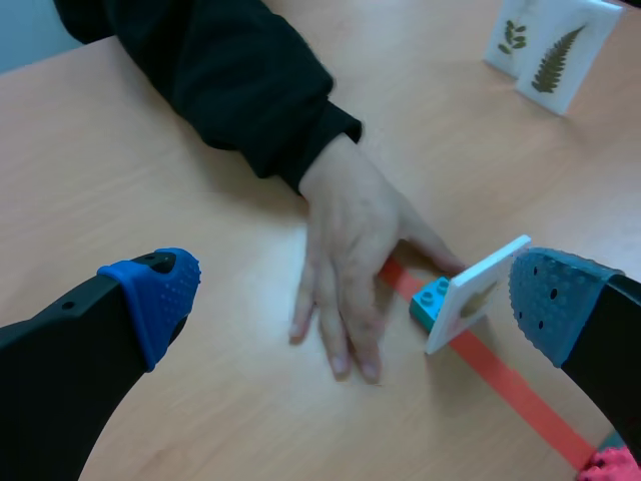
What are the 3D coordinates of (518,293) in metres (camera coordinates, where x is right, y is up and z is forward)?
(0.053, -0.012, 0.107)

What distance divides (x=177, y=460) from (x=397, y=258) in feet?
0.690

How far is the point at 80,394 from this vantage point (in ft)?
0.238

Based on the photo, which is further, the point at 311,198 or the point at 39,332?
the point at 311,198

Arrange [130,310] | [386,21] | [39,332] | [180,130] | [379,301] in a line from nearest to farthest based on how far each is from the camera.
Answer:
1. [39,332]
2. [130,310]
3. [379,301]
4. [180,130]
5. [386,21]

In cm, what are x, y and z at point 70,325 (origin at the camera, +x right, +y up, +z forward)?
(-4.5, -1.4, 7.0)

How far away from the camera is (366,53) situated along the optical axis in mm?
461

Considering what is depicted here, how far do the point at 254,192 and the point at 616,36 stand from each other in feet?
1.616

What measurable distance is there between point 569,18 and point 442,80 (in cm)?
12.6

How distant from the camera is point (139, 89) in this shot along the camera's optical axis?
0.434 meters

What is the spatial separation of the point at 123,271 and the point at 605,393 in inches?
4.21

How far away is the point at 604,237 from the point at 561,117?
0.150 m

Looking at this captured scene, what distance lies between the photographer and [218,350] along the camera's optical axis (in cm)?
28.1

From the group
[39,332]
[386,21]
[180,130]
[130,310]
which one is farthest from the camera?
[386,21]

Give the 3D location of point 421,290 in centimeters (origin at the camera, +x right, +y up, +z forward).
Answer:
(7.5, -3.3, 30.5)

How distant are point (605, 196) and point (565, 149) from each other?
0.061m

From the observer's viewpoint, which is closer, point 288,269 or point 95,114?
point 288,269

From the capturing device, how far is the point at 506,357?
277 mm

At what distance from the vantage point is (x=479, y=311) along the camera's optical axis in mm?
277

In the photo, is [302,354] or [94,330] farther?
[302,354]

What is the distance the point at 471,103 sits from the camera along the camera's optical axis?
41.7 cm

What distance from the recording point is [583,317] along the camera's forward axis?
0.085m

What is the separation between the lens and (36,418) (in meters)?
0.062
